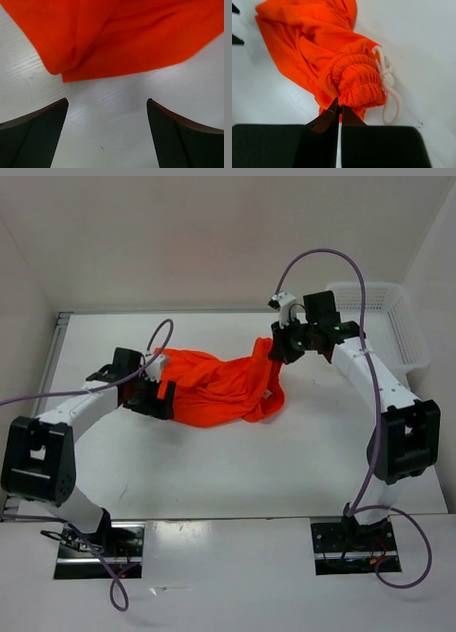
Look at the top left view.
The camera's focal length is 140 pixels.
the point at [98, 78] camera depth:
19.0 cm.
the orange fabric at [115, 38] camera depth:
17.5 cm.
the point at [222, 40] camera depth:
21.3 cm.
